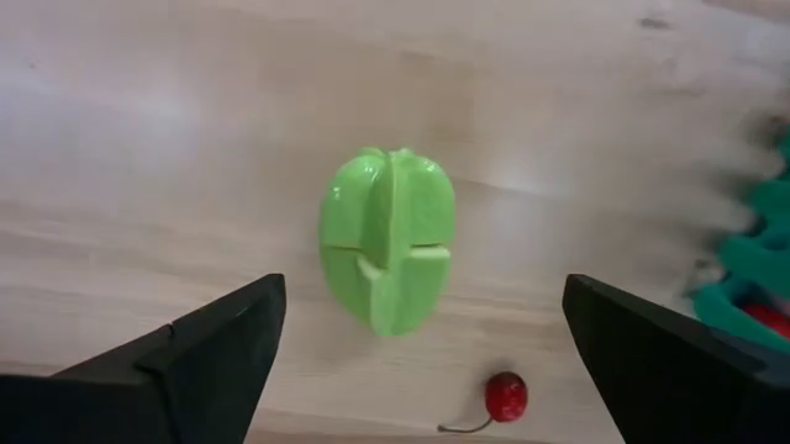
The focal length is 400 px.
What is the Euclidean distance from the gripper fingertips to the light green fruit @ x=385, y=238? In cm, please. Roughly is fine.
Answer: 3 centimetres
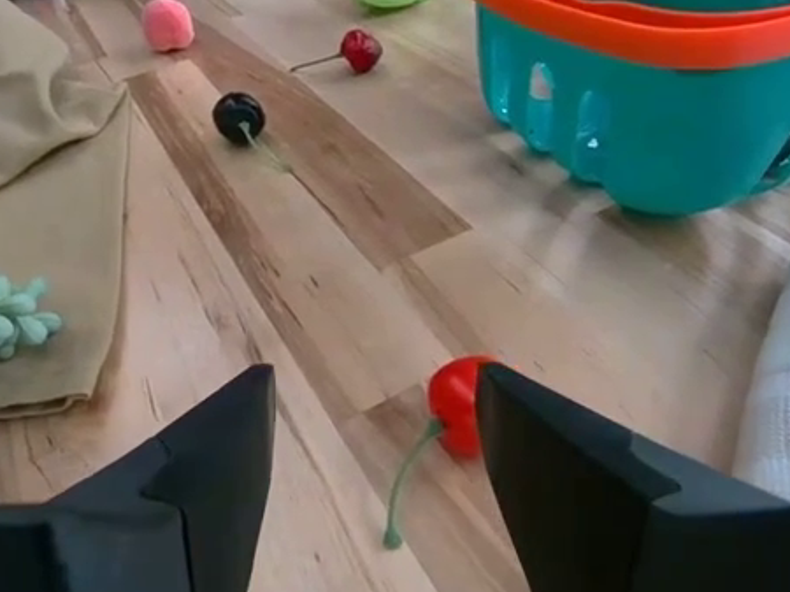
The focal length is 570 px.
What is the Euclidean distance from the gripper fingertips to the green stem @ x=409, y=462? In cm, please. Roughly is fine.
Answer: 6 centimetres
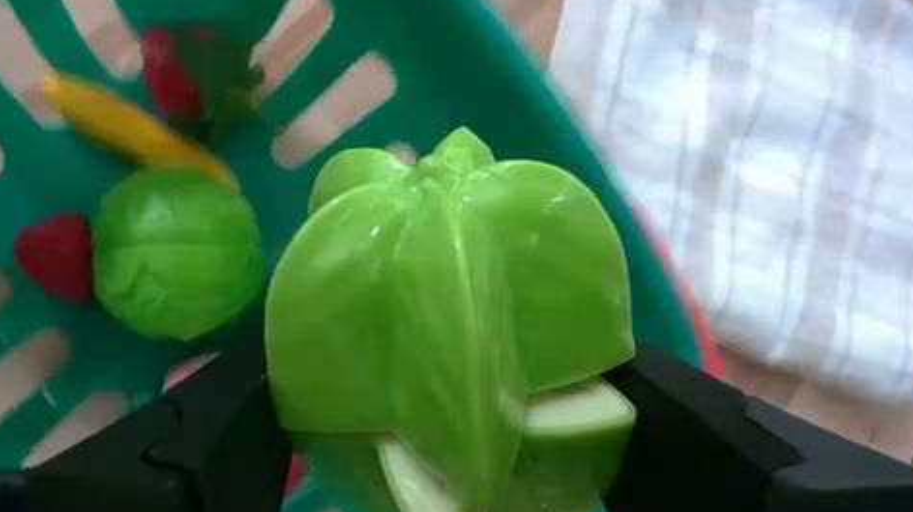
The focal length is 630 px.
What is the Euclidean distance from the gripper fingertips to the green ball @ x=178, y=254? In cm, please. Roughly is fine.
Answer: 10 centimetres
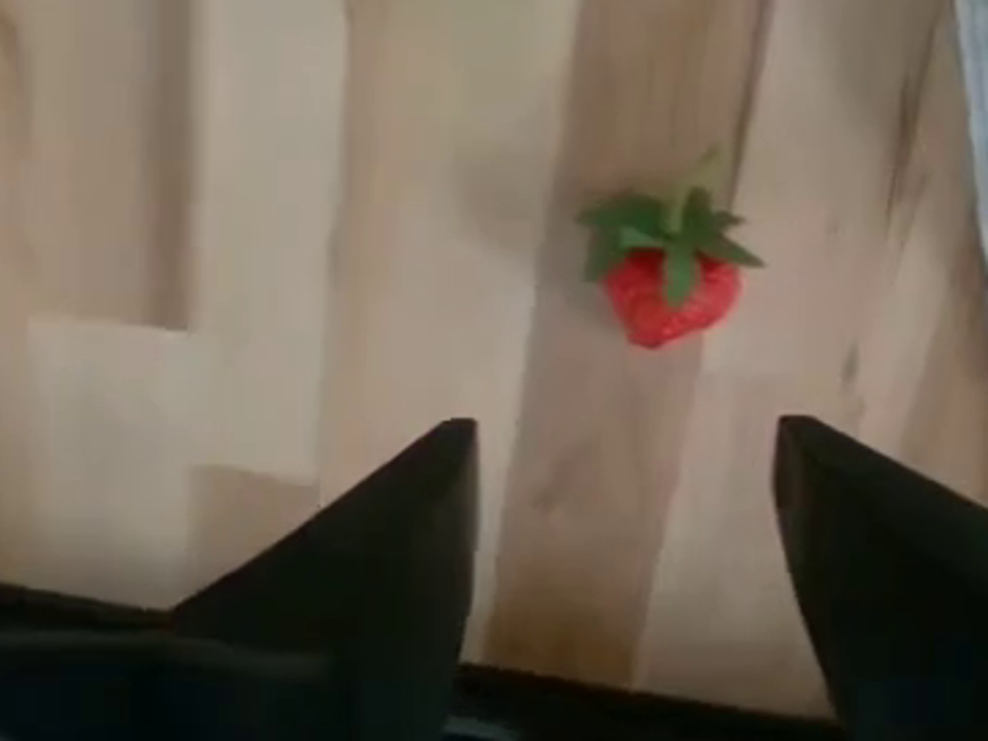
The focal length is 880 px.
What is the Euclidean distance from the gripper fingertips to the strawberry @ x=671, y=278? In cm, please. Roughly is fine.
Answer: 8 centimetres
